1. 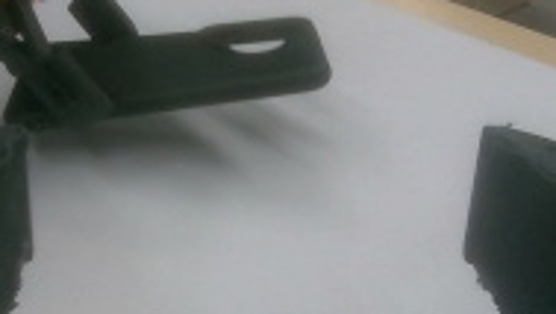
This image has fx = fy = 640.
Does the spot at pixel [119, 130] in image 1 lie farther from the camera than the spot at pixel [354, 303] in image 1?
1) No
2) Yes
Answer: 2
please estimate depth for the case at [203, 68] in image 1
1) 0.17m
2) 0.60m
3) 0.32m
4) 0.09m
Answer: 3
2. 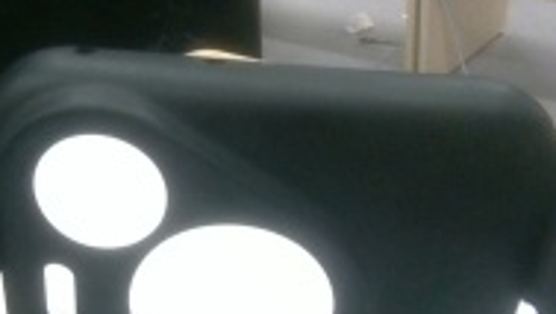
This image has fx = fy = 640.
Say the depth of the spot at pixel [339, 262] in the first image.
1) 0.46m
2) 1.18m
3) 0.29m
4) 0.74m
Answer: 3
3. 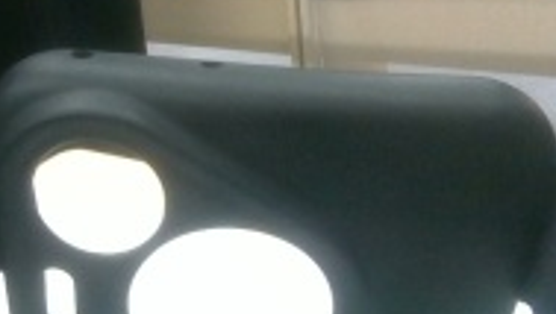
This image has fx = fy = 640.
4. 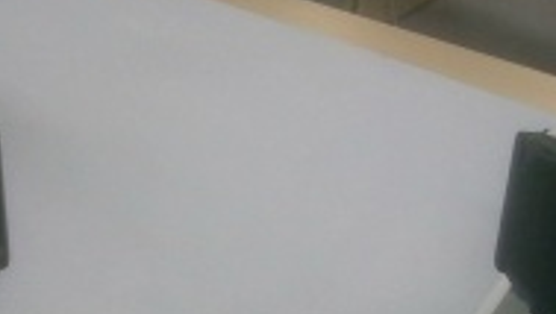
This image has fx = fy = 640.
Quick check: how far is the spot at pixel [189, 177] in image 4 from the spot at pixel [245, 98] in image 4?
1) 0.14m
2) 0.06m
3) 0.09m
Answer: 3
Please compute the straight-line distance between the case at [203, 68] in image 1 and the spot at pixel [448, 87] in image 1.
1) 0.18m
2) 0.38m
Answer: 1
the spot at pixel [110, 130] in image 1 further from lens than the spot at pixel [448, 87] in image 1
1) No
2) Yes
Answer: 1
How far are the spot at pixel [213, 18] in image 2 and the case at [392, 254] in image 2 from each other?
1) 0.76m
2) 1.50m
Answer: 2
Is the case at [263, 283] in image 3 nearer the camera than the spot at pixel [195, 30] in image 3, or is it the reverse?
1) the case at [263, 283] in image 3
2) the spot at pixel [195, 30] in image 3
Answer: 1
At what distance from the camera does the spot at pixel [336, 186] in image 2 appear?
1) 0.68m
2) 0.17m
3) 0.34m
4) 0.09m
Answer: 4
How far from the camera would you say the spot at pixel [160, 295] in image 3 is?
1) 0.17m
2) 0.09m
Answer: 2
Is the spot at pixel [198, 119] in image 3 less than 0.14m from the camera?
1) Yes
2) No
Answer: 1
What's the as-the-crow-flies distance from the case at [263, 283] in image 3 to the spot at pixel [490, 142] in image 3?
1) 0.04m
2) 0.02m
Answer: 1
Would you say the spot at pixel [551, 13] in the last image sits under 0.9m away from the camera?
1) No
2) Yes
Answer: 1
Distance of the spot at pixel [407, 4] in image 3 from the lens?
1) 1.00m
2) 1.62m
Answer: 2
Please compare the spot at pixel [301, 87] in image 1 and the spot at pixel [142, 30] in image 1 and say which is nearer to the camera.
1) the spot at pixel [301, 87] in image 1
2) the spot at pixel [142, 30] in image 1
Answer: 1
